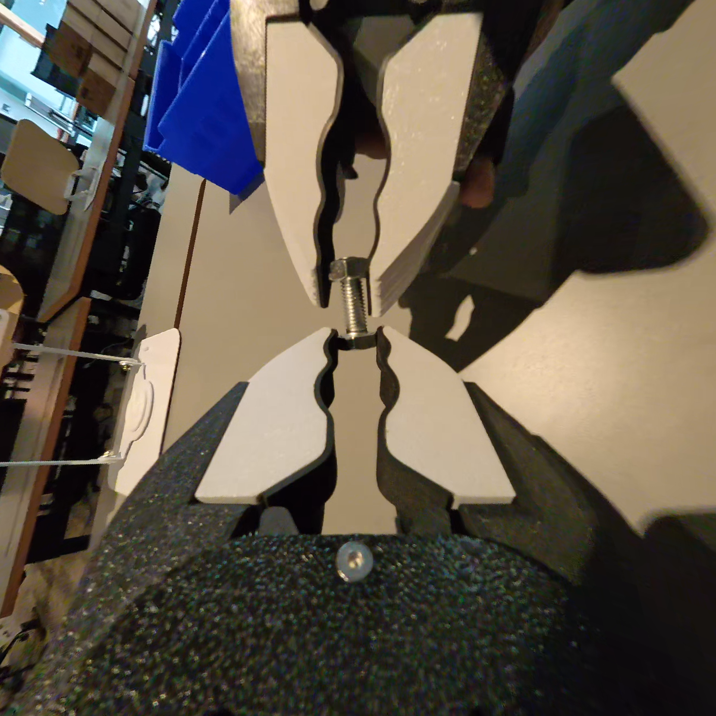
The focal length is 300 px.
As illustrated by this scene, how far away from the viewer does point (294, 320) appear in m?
0.27

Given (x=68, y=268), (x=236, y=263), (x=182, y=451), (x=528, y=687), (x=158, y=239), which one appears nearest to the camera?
(x=528, y=687)

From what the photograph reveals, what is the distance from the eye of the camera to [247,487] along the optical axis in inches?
2.56

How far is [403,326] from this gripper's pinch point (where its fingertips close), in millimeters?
66

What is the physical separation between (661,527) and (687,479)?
0.067ft

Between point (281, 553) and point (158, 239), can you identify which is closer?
point (281, 553)

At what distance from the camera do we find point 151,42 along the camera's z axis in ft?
7.90

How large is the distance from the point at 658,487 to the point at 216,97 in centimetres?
42.6

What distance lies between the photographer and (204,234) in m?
0.44

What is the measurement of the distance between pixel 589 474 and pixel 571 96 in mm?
200

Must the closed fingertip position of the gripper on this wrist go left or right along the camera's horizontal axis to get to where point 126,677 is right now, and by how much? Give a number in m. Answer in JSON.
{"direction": "left", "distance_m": 0.030}

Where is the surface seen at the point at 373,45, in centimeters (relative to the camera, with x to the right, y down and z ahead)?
(0.5, -10.6, 10.2)

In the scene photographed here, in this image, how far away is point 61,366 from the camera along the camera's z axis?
4.313ft

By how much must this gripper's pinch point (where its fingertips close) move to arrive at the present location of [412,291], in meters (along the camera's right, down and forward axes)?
(0.037, -0.036, 0.059)

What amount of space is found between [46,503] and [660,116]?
92.61 inches

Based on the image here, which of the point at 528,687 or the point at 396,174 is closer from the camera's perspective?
the point at 528,687

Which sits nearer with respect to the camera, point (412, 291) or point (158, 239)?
point (412, 291)

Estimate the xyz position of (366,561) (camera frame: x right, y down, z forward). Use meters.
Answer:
(0.001, 0.035, 0.051)

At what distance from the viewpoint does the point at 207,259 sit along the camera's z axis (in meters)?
0.41

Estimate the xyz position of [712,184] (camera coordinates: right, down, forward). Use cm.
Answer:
(14.7, -7.2, 12.5)

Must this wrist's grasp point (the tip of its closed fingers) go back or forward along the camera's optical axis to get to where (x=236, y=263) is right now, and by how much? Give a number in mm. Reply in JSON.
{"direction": "forward", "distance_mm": 217}

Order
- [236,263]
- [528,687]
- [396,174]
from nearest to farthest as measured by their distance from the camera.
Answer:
[528,687]
[396,174]
[236,263]

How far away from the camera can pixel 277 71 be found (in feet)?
0.33

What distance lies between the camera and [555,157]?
165 mm

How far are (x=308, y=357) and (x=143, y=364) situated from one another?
46.6cm

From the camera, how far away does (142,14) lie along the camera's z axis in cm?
179.3

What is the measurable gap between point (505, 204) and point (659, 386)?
0.396 ft
